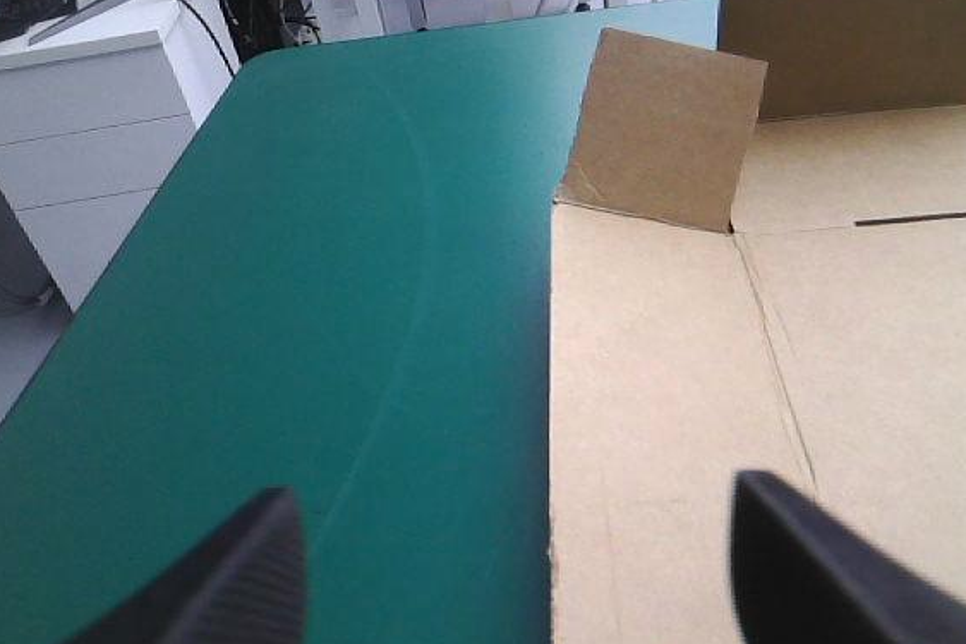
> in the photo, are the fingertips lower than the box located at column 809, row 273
yes
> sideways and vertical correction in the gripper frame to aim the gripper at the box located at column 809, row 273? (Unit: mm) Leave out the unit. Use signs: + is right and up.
151, -57
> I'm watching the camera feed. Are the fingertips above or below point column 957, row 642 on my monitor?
above
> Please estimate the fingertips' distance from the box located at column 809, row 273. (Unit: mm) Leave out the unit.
342
